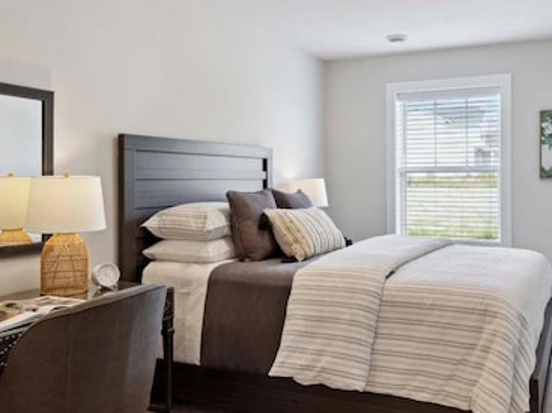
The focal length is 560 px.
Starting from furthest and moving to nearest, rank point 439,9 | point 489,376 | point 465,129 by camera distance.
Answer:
1. point 465,129
2. point 439,9
3. point 489,376

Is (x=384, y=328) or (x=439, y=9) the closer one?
(x=384, y=328)

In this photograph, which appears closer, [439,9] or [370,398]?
[370,398]

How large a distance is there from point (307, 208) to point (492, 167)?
2.09 meters

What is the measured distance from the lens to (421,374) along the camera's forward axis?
2.32 meters

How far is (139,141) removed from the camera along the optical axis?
3.23 meters

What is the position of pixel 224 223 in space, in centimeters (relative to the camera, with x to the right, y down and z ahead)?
(-29, 9, 326)

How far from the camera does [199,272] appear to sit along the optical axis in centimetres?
299

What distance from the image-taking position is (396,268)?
9.02 feet

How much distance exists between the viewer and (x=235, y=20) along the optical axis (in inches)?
164

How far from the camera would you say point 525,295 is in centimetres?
239

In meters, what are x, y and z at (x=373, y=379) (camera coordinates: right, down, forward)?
(0.43, 0.75, 2.43)

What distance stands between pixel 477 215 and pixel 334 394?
3.01 metres

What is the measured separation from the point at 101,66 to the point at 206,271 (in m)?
1.23

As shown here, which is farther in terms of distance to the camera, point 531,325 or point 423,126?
point 423,126

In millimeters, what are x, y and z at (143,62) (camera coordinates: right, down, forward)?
(-772, -854, 3342)

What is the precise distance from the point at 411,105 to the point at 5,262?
12.7 feet

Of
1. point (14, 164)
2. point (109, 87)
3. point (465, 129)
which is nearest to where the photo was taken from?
point (14, 164)

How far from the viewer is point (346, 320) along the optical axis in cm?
248

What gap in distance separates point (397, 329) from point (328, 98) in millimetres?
3629

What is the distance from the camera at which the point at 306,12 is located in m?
4.03

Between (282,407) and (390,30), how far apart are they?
3.05 m

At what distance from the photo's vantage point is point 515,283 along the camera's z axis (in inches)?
95.1
